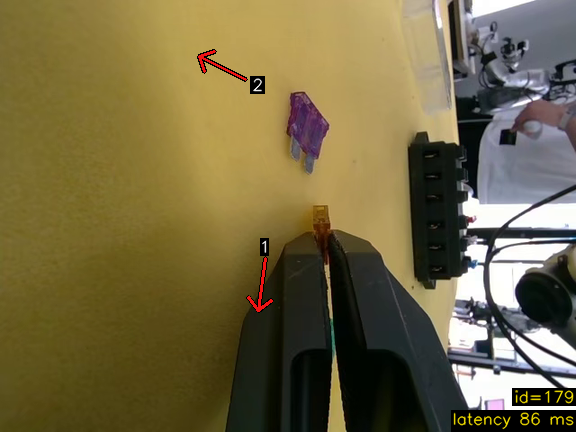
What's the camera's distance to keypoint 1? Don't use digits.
seventy-two millimetres

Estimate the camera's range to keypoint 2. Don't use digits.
seventy-one millimetres

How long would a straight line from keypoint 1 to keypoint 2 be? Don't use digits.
fifty-three millimetres

